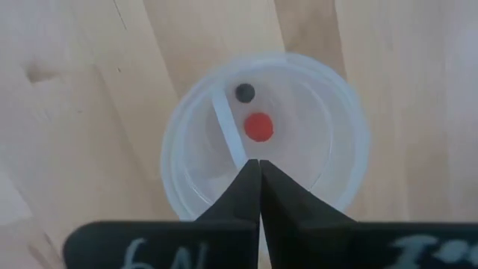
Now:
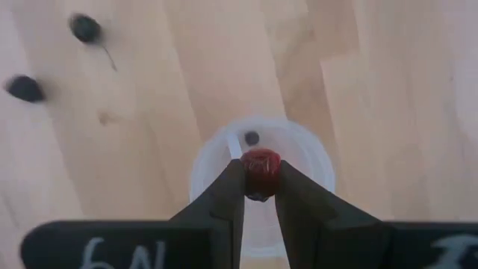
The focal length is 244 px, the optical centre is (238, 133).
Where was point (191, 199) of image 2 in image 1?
[171, 175]
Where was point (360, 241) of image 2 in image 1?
on the gripper
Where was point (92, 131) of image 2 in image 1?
[19, 93]
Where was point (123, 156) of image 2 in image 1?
[72, 126]
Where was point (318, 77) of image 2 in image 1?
[329, 3]
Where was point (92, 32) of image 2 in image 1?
out of view
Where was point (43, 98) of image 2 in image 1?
out of view
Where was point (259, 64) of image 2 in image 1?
out of view
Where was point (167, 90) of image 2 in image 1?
[122, 29]
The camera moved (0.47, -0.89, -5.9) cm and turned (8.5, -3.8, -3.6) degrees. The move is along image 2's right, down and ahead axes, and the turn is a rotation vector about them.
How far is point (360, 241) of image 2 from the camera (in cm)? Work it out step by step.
Match in image 1: it moves with the camera, so can't triangulate
Depth ≈ 4.1 cm
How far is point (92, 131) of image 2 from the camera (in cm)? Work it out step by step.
Match in image 1: (19, 93)
Lens distortion: small
Without the rotation = (19, 93) rotated by (-8.5, 3.8, 3.6) degrees = (51, 118)
Parallax in x = 51 − 92 = -41 px
Pixels from centre = 51 − 238 = -187 px
Depth = (focal length × move right − pixels from centre × move ahead) / parallax = (244 × 0.47 − (-187) × (-5.9)) / (-41) = (114.68 − 1103.3) / (-41) = -988.62 / (-41) = 24.1 cm
